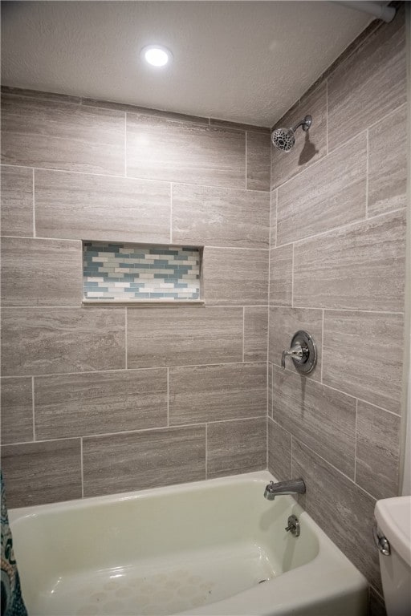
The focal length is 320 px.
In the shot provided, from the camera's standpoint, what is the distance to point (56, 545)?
151 centimetres

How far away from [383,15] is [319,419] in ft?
4.77

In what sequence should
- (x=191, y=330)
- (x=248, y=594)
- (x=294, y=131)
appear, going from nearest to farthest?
1. (x=248, y=594)
2. (x=294, y=131)
3. (x=191, y=330)

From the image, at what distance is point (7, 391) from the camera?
4.86 feet

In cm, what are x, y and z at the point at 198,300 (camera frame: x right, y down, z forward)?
(-4, -4, 171)

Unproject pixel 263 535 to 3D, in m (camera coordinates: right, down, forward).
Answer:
(0.30, 1.18, 1.67)

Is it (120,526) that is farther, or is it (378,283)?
(120,526)

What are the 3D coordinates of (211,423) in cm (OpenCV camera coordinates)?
(3, 63, 176)

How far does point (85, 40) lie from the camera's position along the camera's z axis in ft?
3.90

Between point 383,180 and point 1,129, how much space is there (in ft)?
5.26

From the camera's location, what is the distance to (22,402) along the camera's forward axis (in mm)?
1500

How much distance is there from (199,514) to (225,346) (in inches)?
35.2

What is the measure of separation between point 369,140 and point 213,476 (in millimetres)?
1744

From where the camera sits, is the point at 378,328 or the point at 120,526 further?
the point at 120,526

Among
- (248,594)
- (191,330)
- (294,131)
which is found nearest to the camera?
(248,594)

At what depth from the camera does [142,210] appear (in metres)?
1.61

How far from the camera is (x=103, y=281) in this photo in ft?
5.43

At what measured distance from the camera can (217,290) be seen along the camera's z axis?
5.71 ft

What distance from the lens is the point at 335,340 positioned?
1.28 m

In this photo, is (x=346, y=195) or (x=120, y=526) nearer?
(x=346, y=195)

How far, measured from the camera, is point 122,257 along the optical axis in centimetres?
167

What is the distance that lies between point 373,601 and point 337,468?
412 mm

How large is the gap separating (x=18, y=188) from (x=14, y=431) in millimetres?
1129
